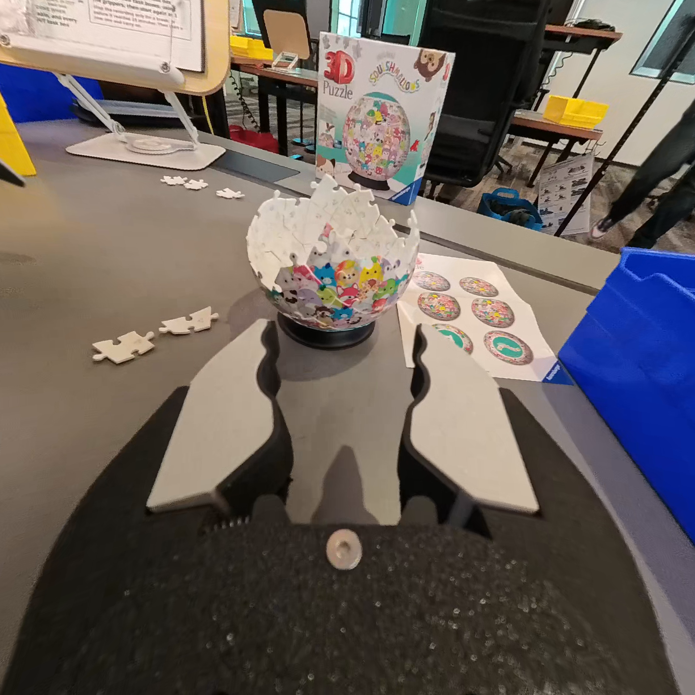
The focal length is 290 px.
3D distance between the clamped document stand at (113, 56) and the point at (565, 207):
2257 mm
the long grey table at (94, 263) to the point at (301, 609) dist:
370 mm
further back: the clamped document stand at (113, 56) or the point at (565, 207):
the point at (565, 207)
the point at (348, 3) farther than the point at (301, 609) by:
4732 mm
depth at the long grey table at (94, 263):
290 mm
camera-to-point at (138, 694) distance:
36 mm
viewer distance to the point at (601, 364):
228 mm
